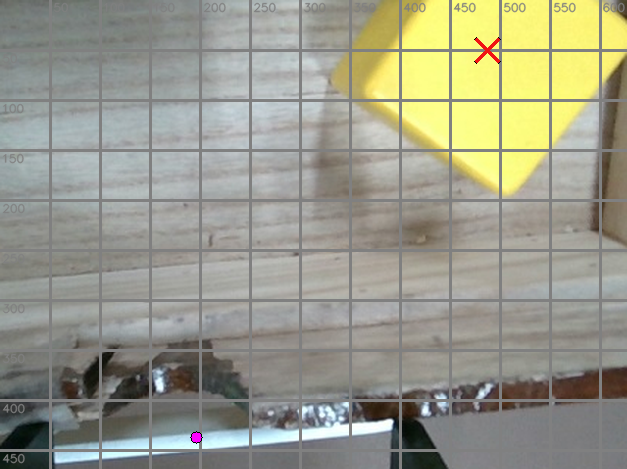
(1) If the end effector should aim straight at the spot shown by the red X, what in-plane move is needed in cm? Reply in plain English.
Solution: Shift it 6.4 cm right and 10.8 cm up.
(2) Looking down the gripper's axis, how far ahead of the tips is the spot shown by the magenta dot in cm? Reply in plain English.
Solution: Approx. 1.8 cm.
